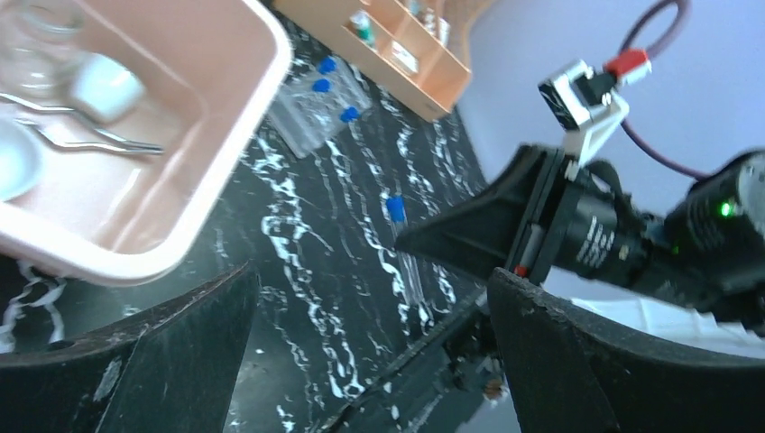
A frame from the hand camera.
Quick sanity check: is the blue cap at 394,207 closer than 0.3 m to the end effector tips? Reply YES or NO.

NO

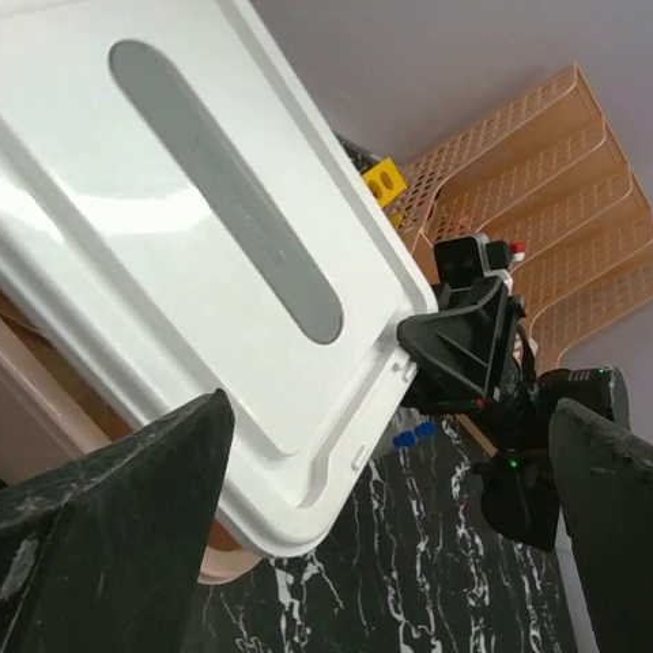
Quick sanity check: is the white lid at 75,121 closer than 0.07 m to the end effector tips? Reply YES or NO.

NO

